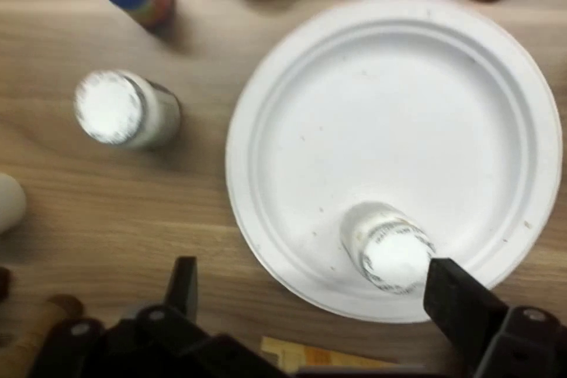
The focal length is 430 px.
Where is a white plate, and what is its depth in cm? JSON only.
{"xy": [397, 112], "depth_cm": 30.5}
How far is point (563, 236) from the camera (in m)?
0.305
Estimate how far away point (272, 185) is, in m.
0.323
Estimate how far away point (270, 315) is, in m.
0.345
